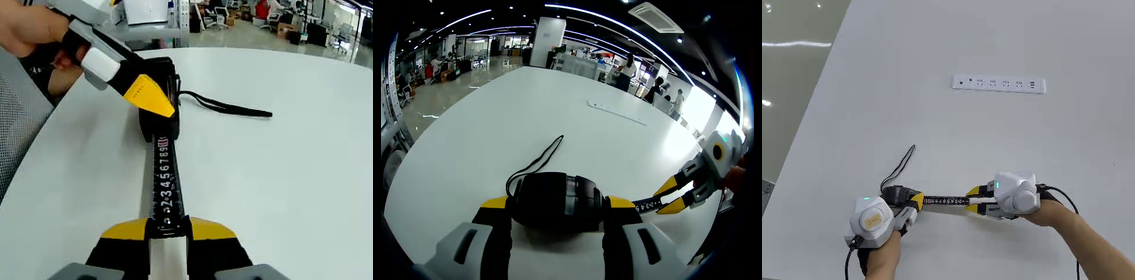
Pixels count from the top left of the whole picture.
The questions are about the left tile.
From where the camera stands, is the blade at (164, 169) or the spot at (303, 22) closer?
the blade at (164, 169)

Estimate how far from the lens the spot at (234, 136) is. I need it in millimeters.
248 mm

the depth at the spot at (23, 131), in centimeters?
23.9 cm

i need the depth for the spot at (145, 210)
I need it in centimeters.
17.2 cm

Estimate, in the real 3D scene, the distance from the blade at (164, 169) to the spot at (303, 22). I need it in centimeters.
513.8 cm

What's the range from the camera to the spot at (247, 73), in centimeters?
39.5 cm

